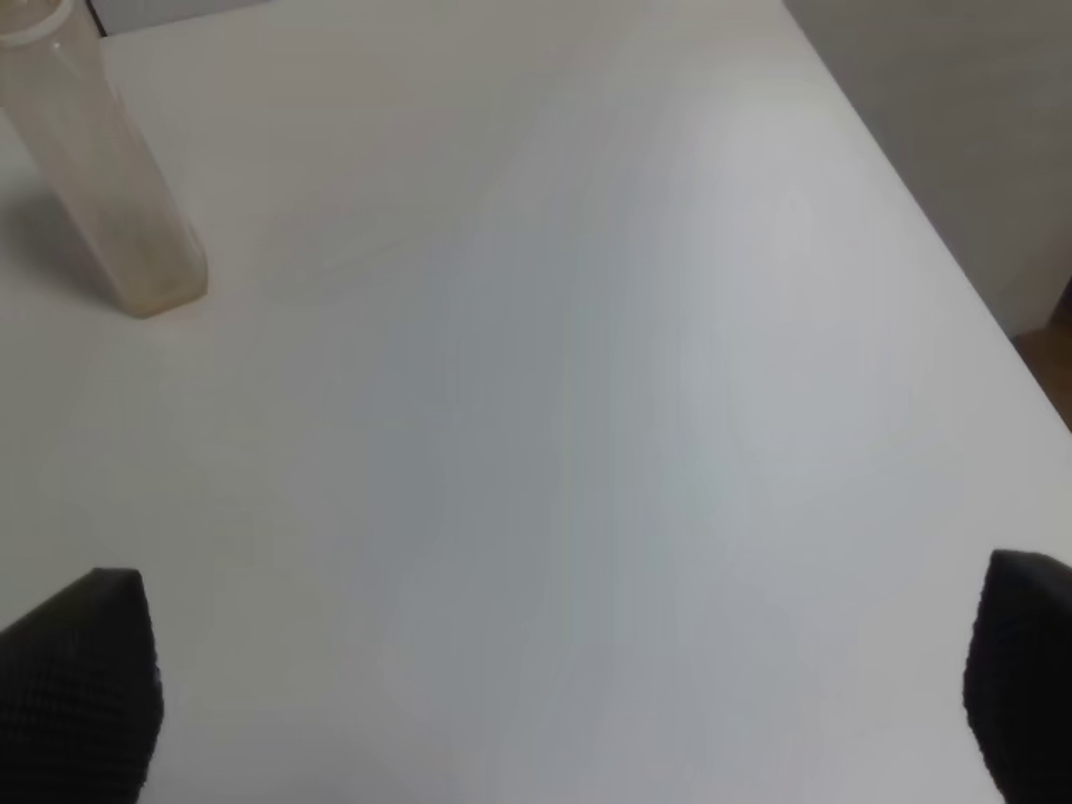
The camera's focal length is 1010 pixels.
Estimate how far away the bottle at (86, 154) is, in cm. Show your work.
Actual size ≈ 4.2 cm
Edges: (44, 175), (138, 130)
Size in pixels = √((138 - 44)² + (175 - 130)²) = 104 px
Distance from the camera = focal length · actual size / size in pixels = 1010 · 4.2 / 104 = 40.8 cm
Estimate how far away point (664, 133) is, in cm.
53.5
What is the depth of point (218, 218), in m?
0.523
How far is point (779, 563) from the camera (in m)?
0.372
